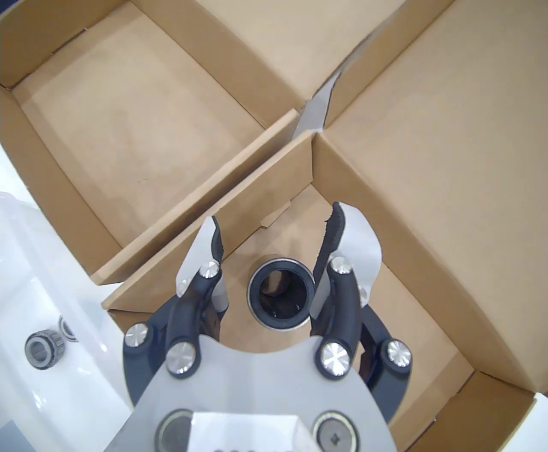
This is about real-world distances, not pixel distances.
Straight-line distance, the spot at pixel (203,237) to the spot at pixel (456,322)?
24.2 cm
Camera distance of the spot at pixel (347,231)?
9.1 cm
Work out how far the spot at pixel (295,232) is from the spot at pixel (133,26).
33.4 cm
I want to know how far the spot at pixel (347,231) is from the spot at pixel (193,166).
18.6 cm
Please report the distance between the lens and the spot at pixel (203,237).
10.4 cm
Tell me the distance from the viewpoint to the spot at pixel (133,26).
24.6 cm
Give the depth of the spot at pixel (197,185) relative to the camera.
22.0 cm
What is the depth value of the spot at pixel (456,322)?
17.8 cm
